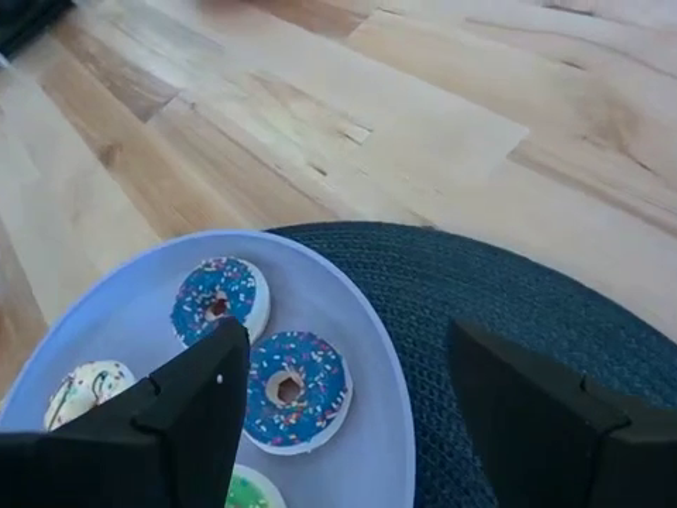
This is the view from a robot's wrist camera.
horizontal and vertical fingertip correction for the lavender plate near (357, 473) (millimeters; count right and down as positive): [8, 72]
the small donut near (223, 289) left/right of gripper: left
TCP to the lavender plate along tool axis (millimeters): 28
